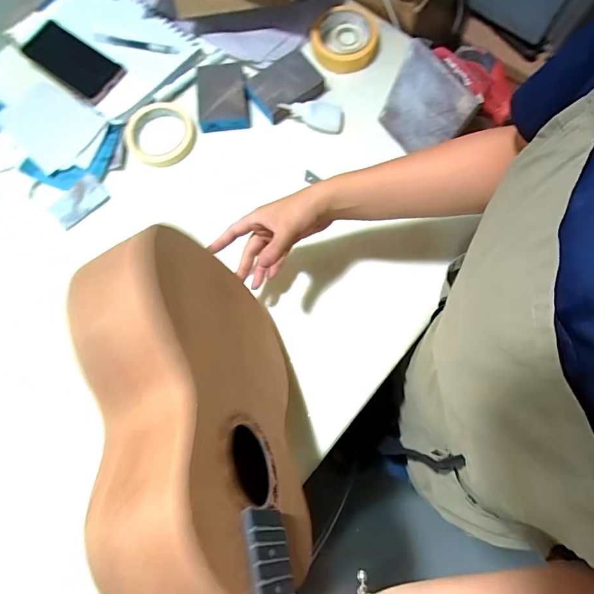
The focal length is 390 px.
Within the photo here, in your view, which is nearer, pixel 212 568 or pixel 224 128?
pixel 212 568

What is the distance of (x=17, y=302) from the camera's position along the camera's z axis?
0.55m

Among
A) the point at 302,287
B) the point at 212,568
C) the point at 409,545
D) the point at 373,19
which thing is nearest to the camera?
the point at 212,568

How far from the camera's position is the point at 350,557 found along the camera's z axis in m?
1.08

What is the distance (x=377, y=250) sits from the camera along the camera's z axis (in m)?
0.54

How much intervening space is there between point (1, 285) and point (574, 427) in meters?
0.67

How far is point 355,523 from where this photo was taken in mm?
1132

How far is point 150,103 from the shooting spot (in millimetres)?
583

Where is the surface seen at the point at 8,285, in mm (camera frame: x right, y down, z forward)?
(-412, -16, 552)

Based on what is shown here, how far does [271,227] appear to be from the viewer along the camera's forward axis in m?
0.43

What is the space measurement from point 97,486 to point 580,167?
0.34 metres

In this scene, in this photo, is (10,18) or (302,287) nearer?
(302,287)

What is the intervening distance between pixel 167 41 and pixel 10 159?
291 millimetres

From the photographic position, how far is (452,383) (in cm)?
29.0

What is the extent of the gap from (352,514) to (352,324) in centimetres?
87.3

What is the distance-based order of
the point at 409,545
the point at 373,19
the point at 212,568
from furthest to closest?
the point at 409,545 → the point at 373,19 → the point at 212,568

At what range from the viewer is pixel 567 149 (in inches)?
9.12

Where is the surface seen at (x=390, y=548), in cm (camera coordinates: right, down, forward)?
(26.4, 71.4, 109.4)

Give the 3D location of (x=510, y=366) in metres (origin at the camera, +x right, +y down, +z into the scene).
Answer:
(0.123, 0.040, 0.224)

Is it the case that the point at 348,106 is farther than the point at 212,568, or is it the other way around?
the point at 348,106

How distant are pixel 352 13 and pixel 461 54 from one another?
0.590 feet

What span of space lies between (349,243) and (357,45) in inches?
11.77

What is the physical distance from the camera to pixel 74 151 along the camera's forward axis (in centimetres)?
57.7
